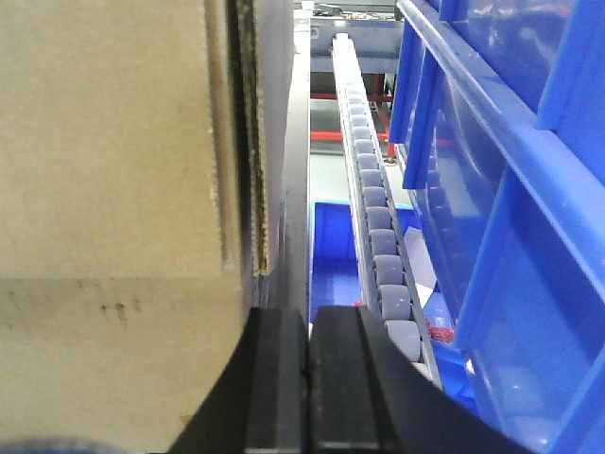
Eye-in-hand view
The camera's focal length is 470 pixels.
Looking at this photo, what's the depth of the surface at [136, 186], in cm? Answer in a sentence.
From where the picture was taken, the surface at [136, 186] is about 13.3 centimetres away.
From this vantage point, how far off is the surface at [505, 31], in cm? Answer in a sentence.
The distance from the camera to the surface at [505, 31] is 27.0 centimetres.
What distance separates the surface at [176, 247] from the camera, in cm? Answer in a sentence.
The z-distance from the camera to the surface at [176, 247] is 14.5 centimetres.
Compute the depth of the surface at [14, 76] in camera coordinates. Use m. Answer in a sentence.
From the viewpoint of this photo, the surface at [14, 76] is 0.120 metres away.
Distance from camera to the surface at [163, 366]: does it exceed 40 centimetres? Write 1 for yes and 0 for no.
0
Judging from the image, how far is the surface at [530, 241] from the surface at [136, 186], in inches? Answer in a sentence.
The surface at [136, 186] lies at a distance from the surface at [530, 241] of about 7.3 inches.
